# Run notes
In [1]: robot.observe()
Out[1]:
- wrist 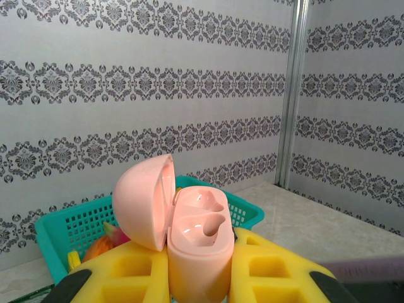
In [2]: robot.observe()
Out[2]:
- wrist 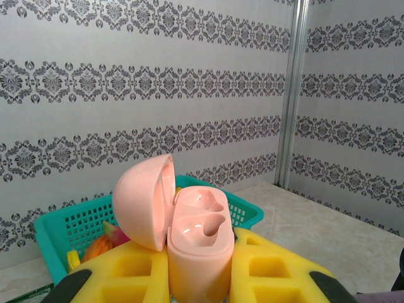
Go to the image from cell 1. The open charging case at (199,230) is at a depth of 3.3 inches.
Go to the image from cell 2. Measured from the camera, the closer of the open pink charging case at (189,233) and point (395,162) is the open pink charging case at (189,233).
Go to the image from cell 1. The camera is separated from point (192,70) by 24.0 inches.
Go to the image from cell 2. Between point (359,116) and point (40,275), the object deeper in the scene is point (359,116).
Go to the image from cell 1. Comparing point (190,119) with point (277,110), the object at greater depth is point (277,110).
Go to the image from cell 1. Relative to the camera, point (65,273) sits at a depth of 12.5 inches.
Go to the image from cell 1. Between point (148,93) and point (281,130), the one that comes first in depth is point (148,93).
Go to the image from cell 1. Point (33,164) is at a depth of 17.7 inches.
